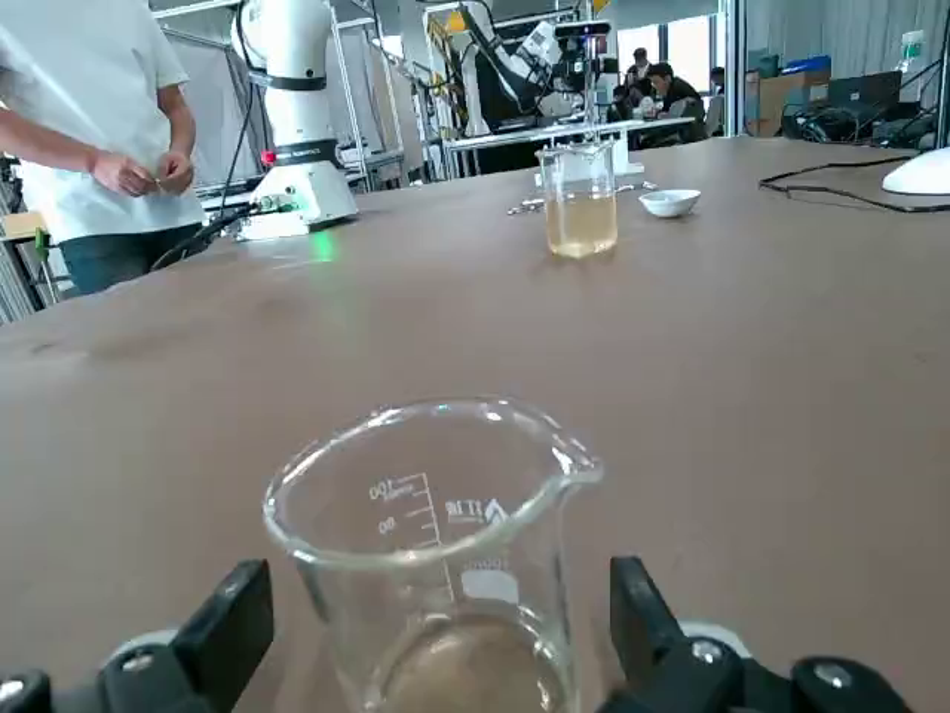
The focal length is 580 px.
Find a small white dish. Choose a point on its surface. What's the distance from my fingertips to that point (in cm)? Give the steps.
Where the fingertips would meet: at (445, 560), depth ≈ 15.6 cm
Small white dish: at (664, 204), depth ≈ 65.2 cm
Forward = object depth − fingertip depth = 65.2 − 15.6 = 49.6 cm
Right of the fingertips ≈ 22.1 cm
Down from the fingertips ≈ -23.1 cm
Distance = √(forward² + right² + down²) = √(49.6² + 22.1² + (-23.1)²) = 59.0 cm
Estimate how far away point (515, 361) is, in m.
0.34
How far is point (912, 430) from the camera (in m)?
0.22
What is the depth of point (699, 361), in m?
0.30
